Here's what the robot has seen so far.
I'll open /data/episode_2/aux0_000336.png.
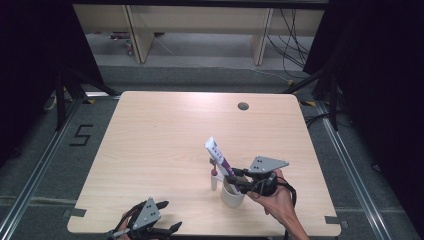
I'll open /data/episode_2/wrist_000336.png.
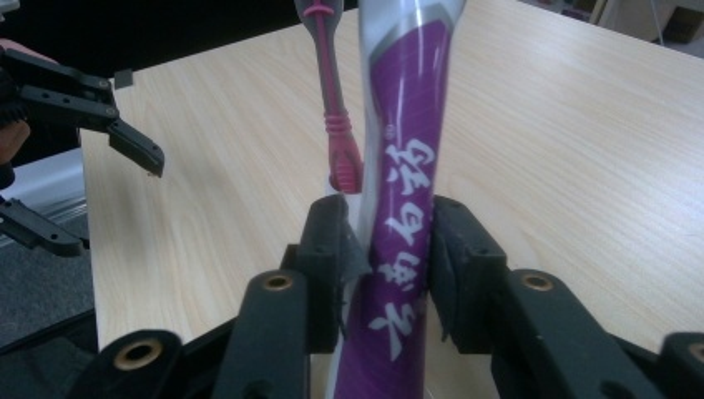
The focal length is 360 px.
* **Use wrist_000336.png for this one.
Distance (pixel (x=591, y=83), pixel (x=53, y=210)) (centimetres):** 141.6
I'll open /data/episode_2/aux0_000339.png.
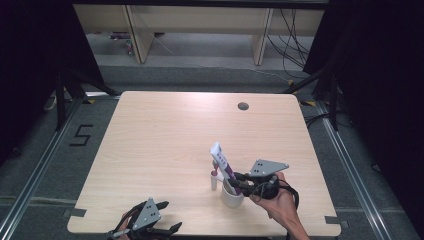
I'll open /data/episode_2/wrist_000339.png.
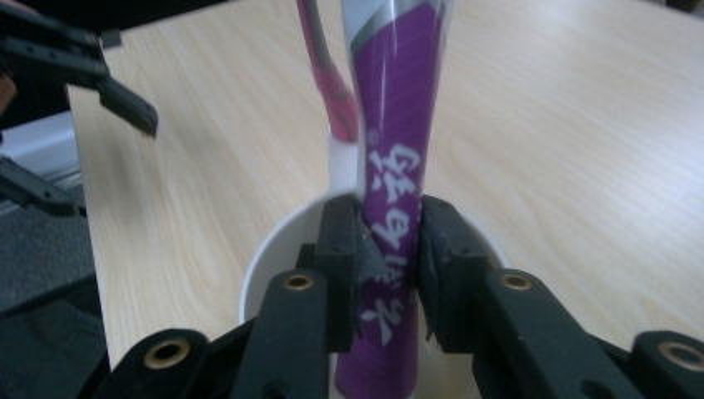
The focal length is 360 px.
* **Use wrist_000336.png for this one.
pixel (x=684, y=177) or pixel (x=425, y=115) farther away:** pixel (x=684, y=177)
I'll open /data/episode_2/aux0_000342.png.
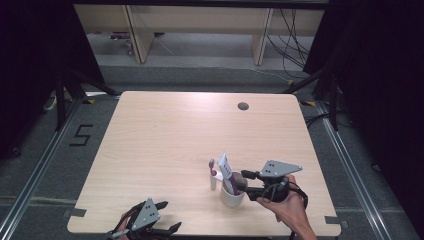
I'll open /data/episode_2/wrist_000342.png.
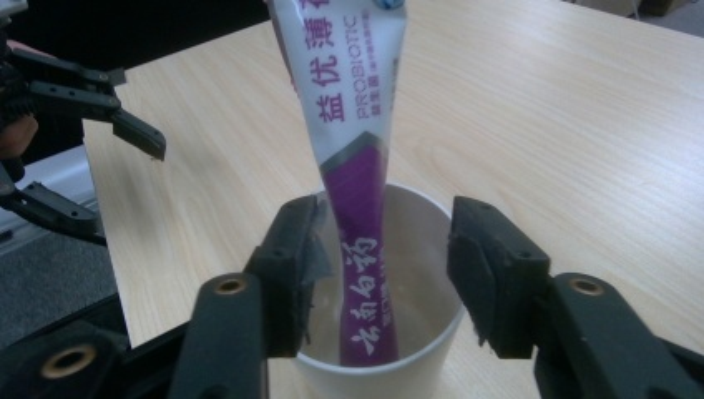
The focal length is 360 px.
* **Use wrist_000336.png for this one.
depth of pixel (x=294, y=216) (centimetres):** 26.6
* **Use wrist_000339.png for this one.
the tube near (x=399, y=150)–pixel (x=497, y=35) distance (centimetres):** 37.0
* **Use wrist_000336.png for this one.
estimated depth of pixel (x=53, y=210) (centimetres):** 112.9
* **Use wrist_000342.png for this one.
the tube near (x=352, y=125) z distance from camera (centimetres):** 10.7
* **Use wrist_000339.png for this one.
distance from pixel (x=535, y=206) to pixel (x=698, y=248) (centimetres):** 9.0
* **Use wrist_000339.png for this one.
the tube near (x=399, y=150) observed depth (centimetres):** 8.1
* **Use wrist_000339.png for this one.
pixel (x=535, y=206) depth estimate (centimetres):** 23.6
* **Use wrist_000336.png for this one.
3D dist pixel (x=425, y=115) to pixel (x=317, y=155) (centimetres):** 23.5
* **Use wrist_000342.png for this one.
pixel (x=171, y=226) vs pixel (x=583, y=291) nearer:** pixel (x=583, y=291)
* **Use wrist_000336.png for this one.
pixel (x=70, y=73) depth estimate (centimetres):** 23.1
